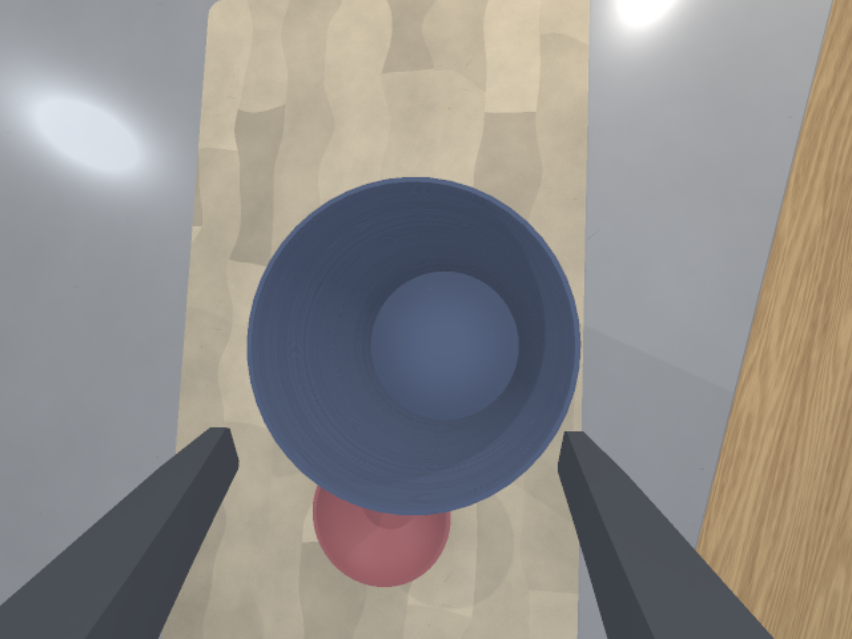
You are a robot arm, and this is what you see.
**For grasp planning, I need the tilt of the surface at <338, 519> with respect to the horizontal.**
48°.

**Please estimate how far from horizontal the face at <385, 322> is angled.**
0°.

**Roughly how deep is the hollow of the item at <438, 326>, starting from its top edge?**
6.2 inches.

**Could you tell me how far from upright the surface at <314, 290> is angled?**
2°.

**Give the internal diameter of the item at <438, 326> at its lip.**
4.6 inches.

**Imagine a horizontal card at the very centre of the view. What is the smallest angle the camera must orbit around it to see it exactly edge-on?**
82°.

